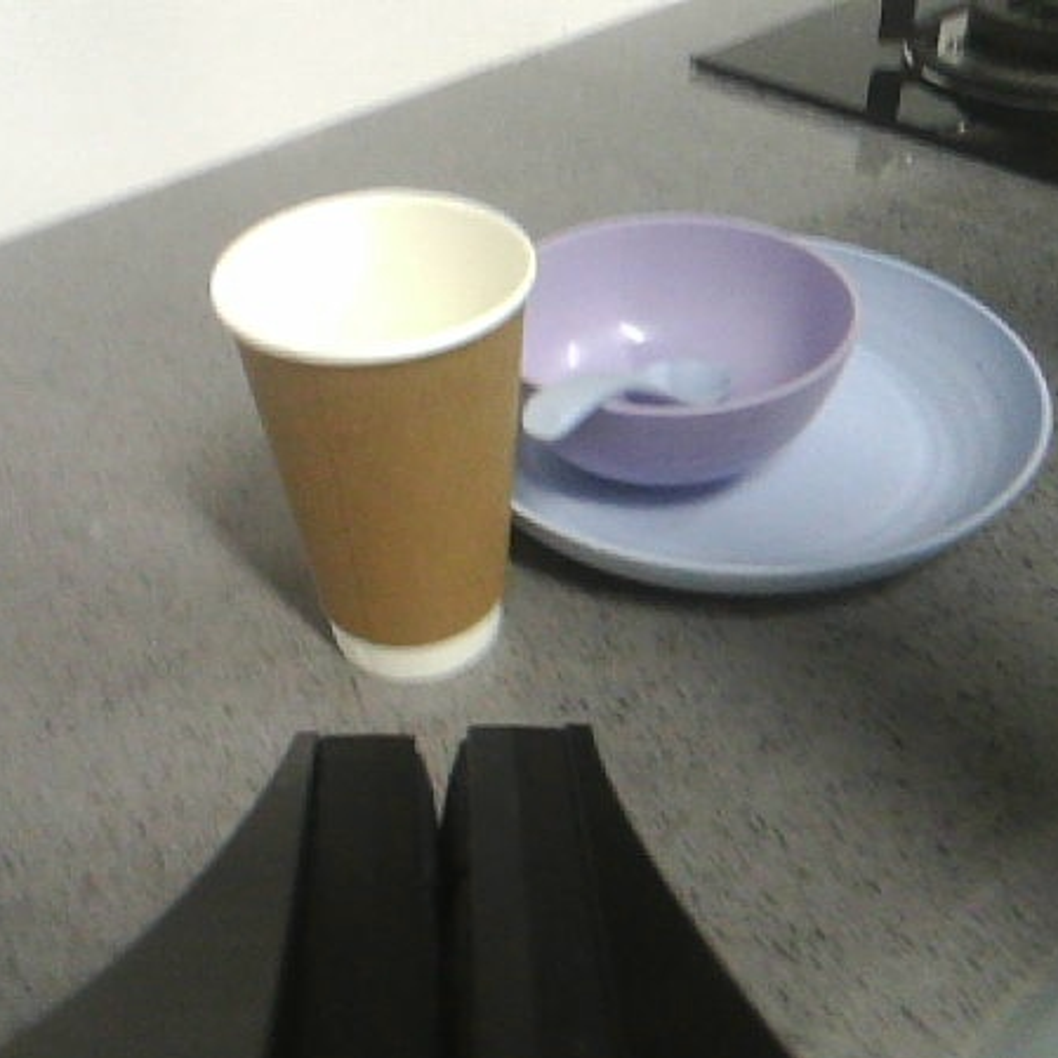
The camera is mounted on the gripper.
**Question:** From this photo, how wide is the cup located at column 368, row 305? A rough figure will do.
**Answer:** about 7 cm

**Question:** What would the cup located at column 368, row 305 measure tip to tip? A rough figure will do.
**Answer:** about 15 cm

